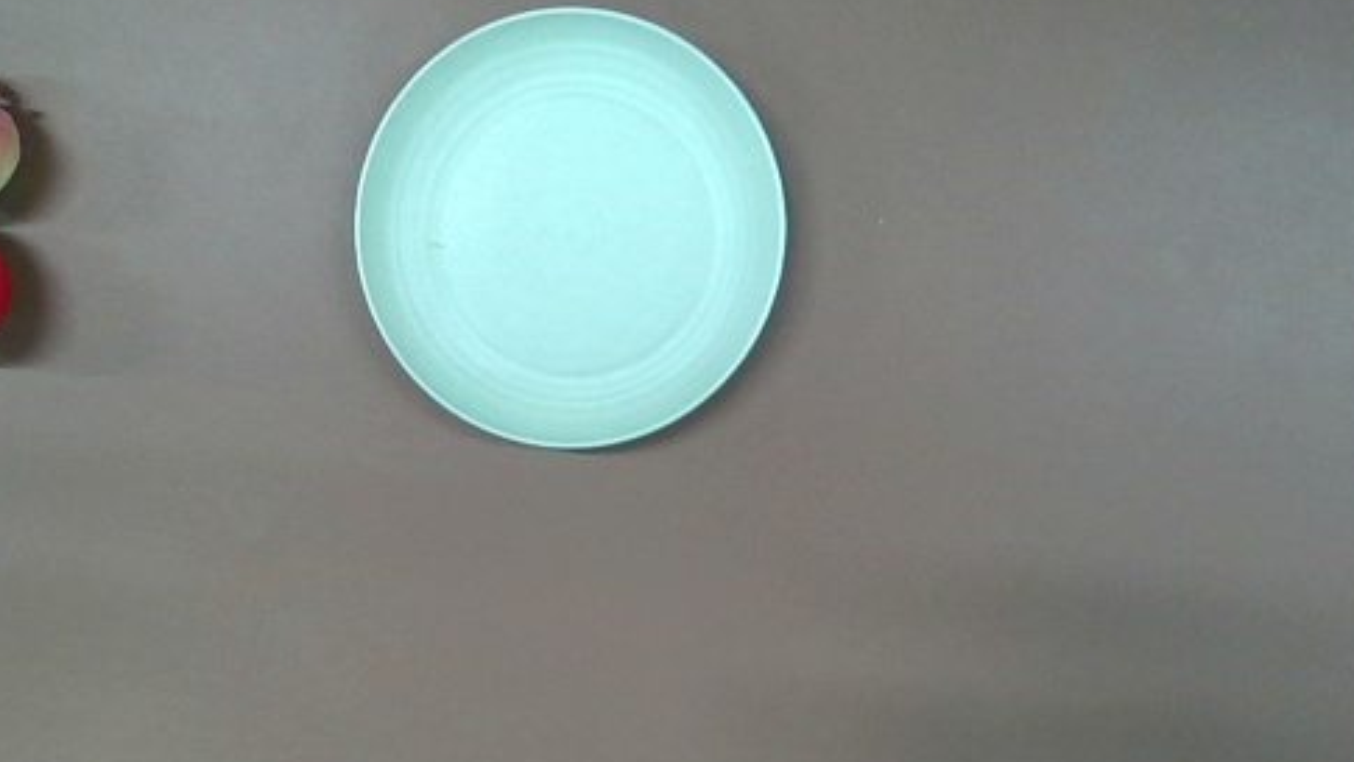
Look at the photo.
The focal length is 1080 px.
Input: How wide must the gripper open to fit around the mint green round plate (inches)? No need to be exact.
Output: About 9 inches
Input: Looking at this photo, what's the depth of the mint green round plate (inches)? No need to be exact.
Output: About 23 inches
